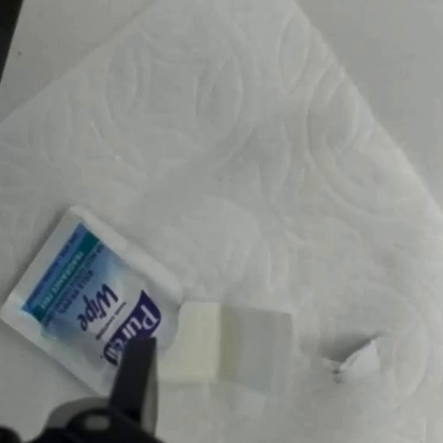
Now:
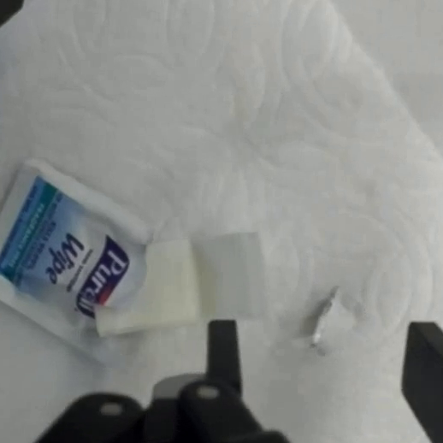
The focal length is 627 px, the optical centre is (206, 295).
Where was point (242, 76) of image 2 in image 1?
[268, 152]
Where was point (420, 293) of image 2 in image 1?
[436, 360]
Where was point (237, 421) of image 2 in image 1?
on the gripper
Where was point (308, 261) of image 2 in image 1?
[330, 328]
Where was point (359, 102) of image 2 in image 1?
[380, 179]
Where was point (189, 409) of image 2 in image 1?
on the gripper
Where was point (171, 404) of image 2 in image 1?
on the gripper
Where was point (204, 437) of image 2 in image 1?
on the gripper
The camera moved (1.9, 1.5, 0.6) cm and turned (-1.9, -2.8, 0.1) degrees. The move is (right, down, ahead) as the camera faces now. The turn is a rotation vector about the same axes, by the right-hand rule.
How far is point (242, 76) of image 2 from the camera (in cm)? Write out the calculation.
Same point in image 1: (268, 152)
Lens distortion: small
With the camera's turn undone = (268, 152) rotated by (1.9, 2.8, -0.1) degrees = (299, 129)
Parallax in x = 299 - 242 = 57 px
Pixels from centre = 299 - 206 = 93 px
Depth = (focal length * move right - pixels from centre * move ahead) / parallax = (627 * 1.9 - 93 * 0.6) / 57 = (1191.3 - 55.8) / 57 = 1135.5 / 57 = 19.9 cm
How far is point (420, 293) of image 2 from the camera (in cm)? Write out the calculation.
Same point in image 1: (436, 360)
Lens distortion: small
With the camera's turn undone = (436, 360) rotated by (1.9, 2.8, -0.1) degrees = (471, 340)
Parallax in x = 471 - 420 = 51 px
Pixels from centre = 471 - 206 = 265 px
Depth = (focal length * move right - pixels from centre * move ahead) / parallax = (627 * 1.9 - 265 * 0.6) / 51 = (1191.3 - 159) / 51 = 1032.3 / 51 = 20.2 cm
